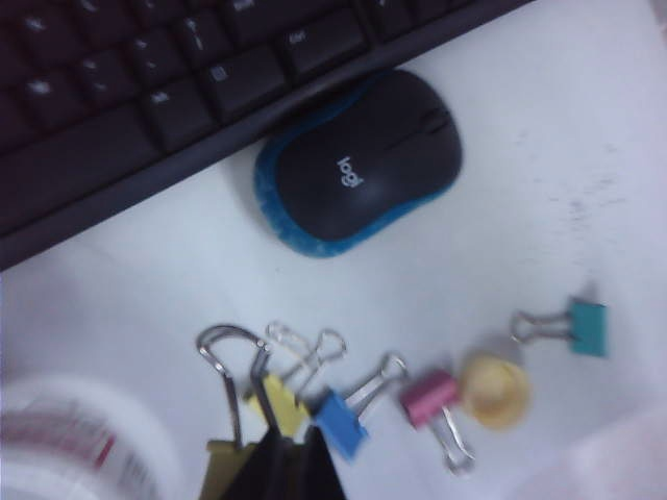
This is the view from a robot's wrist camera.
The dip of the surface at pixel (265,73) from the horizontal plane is 6°.
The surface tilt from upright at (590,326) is 37°.
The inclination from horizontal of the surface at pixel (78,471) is 86°.
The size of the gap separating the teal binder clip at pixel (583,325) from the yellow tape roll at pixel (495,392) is 1.3 centimetres.
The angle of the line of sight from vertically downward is 14°.
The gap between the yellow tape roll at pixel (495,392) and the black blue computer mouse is 8.1 centimetres.
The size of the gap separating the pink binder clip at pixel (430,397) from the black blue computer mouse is 7.3 centimetres.
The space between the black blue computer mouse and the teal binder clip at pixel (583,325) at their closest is 7.7 centimetres.
